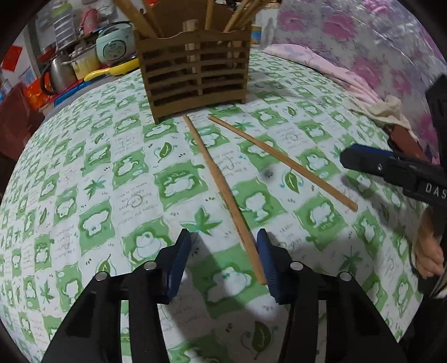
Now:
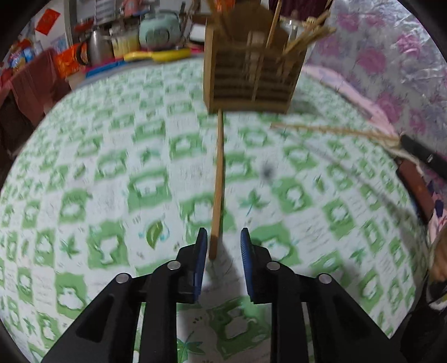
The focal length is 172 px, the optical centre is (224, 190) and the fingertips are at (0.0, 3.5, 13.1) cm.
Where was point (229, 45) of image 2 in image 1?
[158, 42]
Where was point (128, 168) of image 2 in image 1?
[78, 206]
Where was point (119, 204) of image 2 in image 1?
[74, 246]
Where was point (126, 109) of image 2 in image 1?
[79, 138]
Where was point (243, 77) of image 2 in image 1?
[183, 72]
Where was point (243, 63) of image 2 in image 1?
[181, 57]
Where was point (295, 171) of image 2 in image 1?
[257, 171]
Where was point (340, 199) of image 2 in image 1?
[321, 194]
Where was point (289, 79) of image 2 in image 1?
[241, 61]
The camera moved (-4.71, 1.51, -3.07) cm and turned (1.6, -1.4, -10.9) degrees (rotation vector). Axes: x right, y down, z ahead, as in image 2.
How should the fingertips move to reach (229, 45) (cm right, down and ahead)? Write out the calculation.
Same point in image 1: (158, 42)
Lens distortion: too large to triangulate
Estimated depth ≈ 15.9 cm
Right of the camera ≈ 0.6 cm
Down from the camera ≈ -18.3 cm
Offset = (right, down, depth) − fingertips = (0.6, -18.3, 15.9) − (0.0, 3.5, 13.1) = (0.6, -21.8, 2.8) cm
Is that point where the fingertips would close? no
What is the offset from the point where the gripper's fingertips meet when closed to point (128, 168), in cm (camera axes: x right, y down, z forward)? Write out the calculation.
Same point in image 1: (78, 206)
Lens distortion: too large to triangulate
Estimated depth ≈ 16.8 cm
Right of the camera ≈ -10.6 cm
Down from the camera ≈ -2.4 cm
Offset = (right, down, depth) − fingertips = (-10.6, -2.4, 16.8) − (0.0, 3.5, 13.1) = (-10.6, -5.9, 3.7) cm
Is that point where the fingertips would close? no
